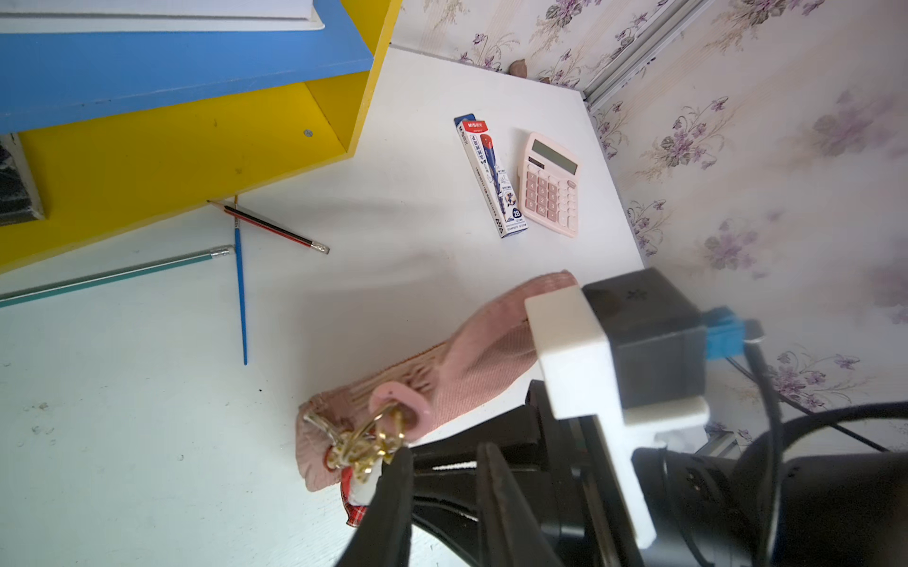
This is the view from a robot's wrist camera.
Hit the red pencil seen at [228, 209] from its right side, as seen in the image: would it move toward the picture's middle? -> no
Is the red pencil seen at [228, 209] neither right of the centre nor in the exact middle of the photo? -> yes
